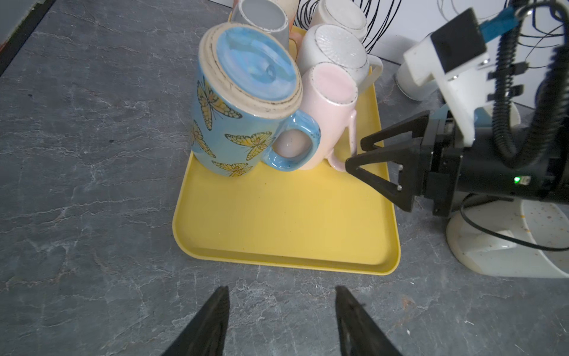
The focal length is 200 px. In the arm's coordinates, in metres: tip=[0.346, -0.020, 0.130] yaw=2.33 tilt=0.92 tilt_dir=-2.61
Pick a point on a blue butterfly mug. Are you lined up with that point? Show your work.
Blue butterfly mug: at (227, 123)
Spot straight below the gripper: (245, 285)
Gap right in the image ~ -0.034 m
Gap up in the image ~ 0.105 m
Image right, in the arm's axes = (cos(yaw), sin(yaw)) = (cos(2.33), sin(2.33)) = (-0.688, 0.725)
Image up, in the arm's axes = (-sin(yaw), cos(yaw)) = (-0.725, -0.688)
Move = gap right * image right + gap up * image up = -0.034 * (-0.688, 0.725) + 0.105 * (-0.725, -0.688) = (-0.053, -0.097) m
New position = tip + move = (0.346, -0.020) + (-0.053, -0.097) = (0.293, -0.117) m
Distance to move = sqrt((-0.053)**2 + (-0.097)**2) = 0.111 m
Lined up (within 0.02 m)? 0.111 >= 0.02, so no
